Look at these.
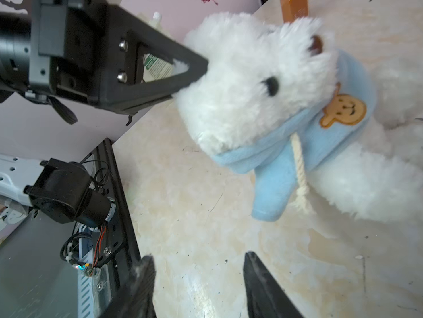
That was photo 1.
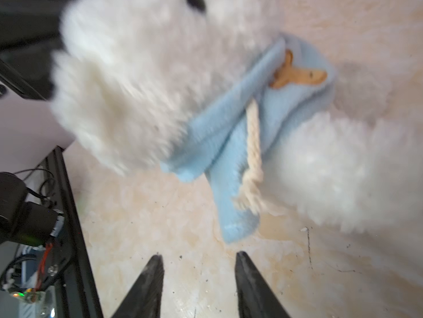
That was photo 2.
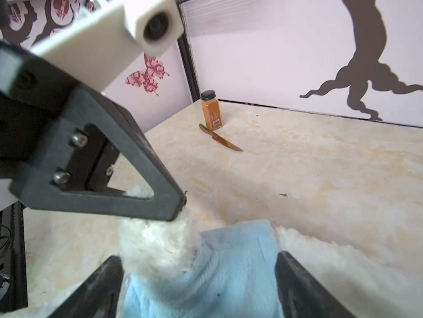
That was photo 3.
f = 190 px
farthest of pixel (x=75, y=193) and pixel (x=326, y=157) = pixel (x=326, y=157)
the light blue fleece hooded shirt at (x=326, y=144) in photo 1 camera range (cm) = 16.0
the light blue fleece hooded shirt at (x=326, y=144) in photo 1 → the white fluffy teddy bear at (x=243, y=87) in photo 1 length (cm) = 8.2
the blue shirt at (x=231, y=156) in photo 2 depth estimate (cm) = 9.6
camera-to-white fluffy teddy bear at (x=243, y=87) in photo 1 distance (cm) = 13.2
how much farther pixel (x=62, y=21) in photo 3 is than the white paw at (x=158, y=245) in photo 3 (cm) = 40.5
